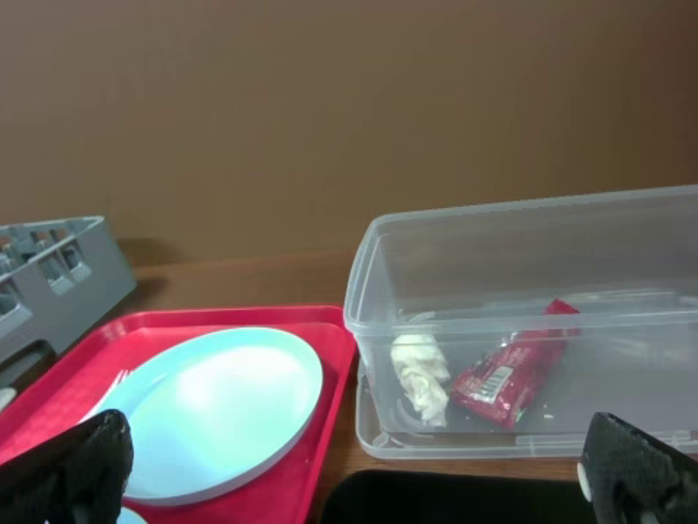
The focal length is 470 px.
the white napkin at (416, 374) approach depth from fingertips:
16.7cm
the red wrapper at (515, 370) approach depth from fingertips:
15.2cm
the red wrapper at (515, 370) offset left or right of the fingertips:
right: 9.1cm
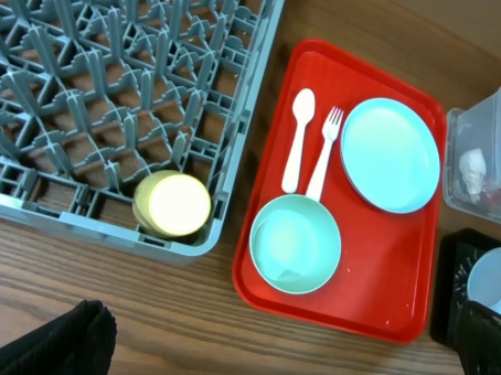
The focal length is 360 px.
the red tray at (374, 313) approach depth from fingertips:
30.6cm
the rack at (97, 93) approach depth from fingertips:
35.2cm
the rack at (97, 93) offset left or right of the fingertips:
left: 22.0cm
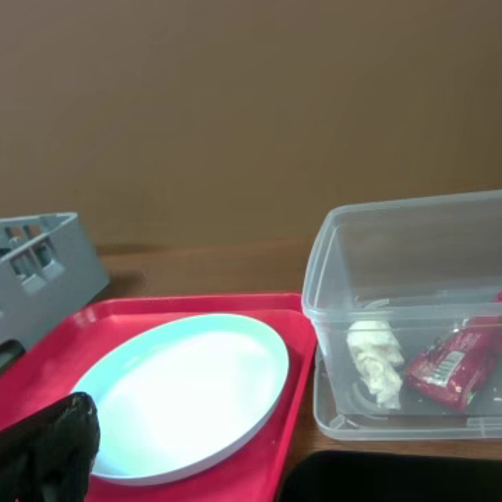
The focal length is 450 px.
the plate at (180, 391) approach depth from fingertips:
22.6cm
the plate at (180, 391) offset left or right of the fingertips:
left: 11.6cm
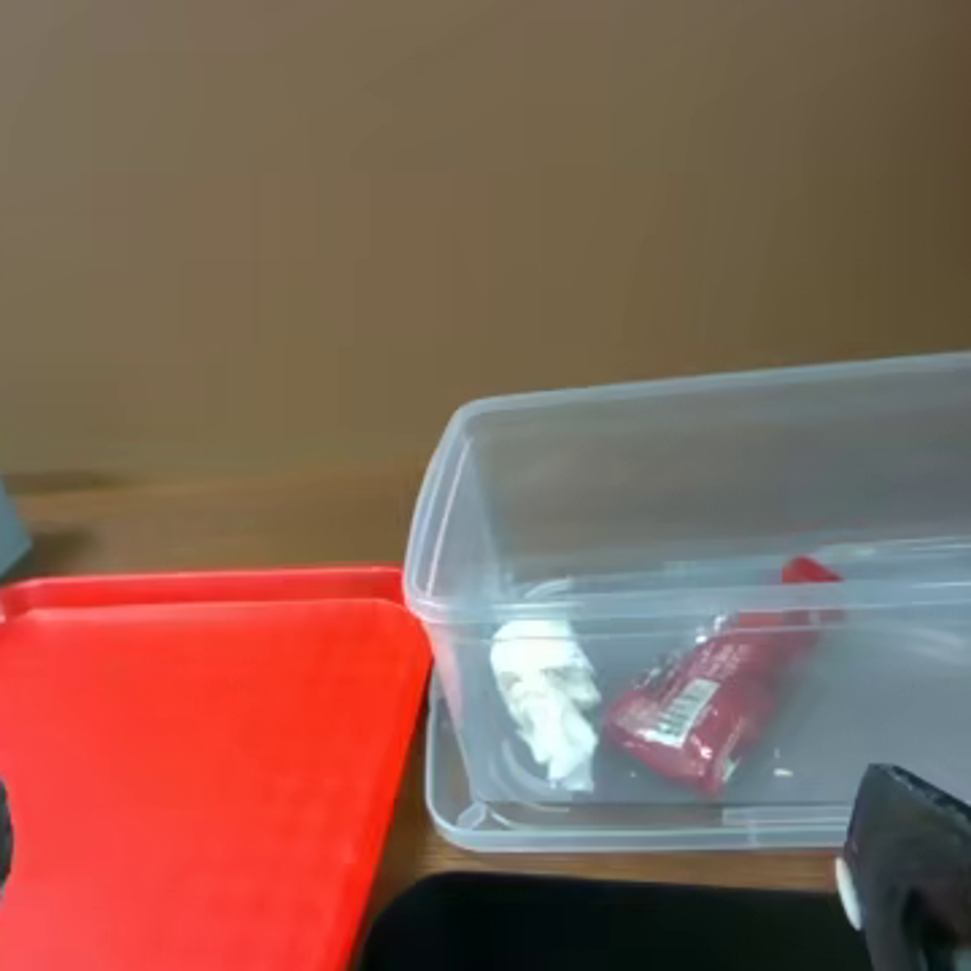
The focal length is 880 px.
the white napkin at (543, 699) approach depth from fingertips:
17.1cm
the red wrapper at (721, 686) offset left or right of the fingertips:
right: 9.3cm
